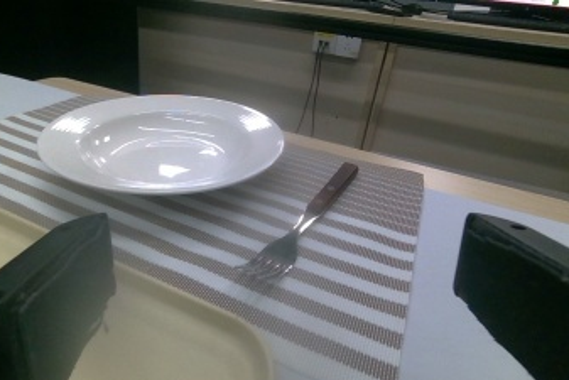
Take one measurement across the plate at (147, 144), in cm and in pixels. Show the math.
Physical span ≈ 20.2 cm
Edge pixels: (37, 144), (282, 144)
Span in pixels = 282 - 37 = 245 px
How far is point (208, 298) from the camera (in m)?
0.22
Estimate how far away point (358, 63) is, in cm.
136.3
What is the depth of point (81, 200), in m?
0.29
